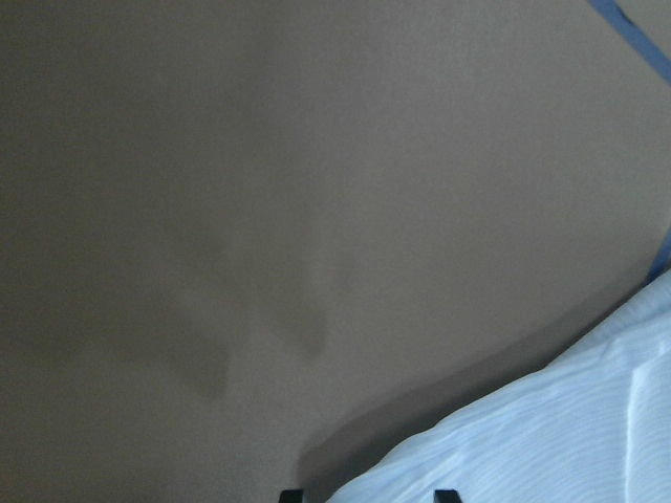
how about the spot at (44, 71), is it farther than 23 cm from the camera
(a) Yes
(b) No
(b) No
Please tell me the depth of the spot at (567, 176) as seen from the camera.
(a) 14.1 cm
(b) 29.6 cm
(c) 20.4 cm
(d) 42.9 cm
(c) 20.4 cm
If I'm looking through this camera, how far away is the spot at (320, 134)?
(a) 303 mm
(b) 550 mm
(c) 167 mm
(c) 167 mm
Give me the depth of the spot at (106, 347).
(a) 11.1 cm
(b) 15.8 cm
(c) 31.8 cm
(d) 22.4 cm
(b) 15.8 cm
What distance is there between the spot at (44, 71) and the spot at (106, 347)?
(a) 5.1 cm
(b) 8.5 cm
(b) 8.5 cm
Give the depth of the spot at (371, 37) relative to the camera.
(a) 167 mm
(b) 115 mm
(a) 167 mm
